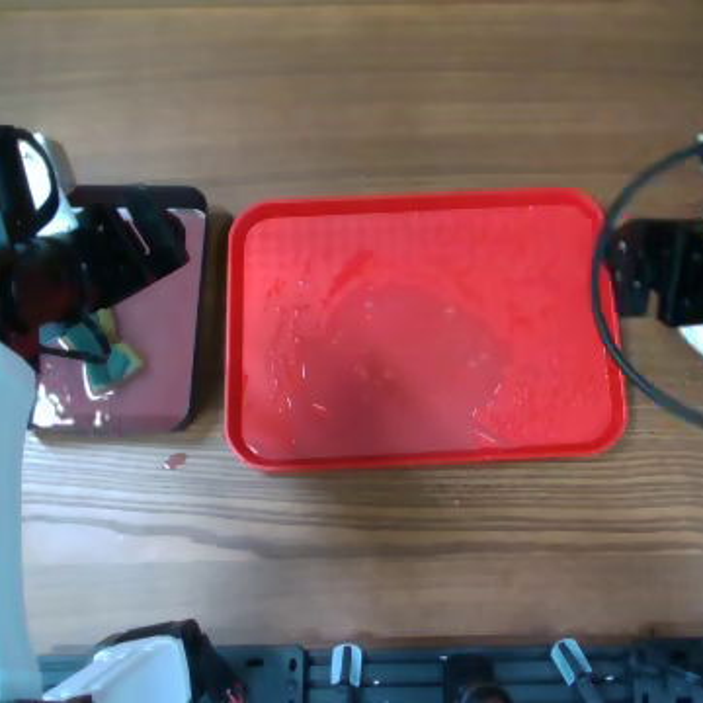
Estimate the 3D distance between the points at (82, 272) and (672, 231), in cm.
39.2
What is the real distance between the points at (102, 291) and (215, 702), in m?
0.350
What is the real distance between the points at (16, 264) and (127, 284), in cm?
15.5
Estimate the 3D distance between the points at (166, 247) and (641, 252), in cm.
33.9
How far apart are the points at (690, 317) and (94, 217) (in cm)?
41.8
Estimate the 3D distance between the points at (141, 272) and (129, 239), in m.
0.025
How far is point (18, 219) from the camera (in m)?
0.542
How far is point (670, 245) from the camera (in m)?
0.571
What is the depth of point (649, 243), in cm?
57.8
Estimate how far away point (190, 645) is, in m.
0.694
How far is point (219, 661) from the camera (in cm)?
74.0
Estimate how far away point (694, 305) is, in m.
0.582
